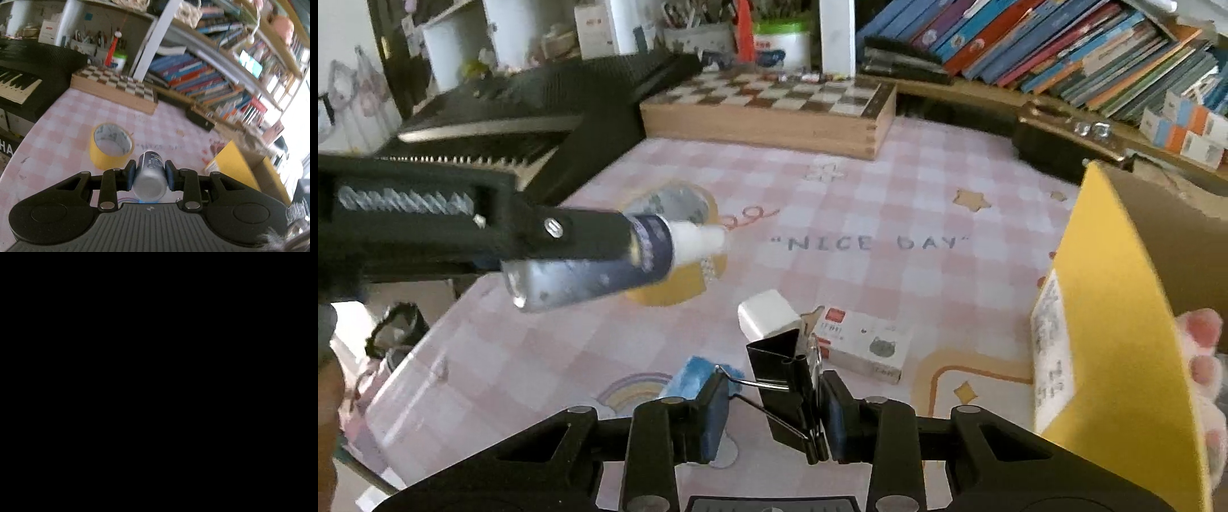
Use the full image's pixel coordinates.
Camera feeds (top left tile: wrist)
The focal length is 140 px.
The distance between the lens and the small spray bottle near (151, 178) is 110 millimeters.
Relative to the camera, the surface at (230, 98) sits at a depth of 691 millimeters.
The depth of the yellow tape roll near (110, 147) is 295 millimeters.
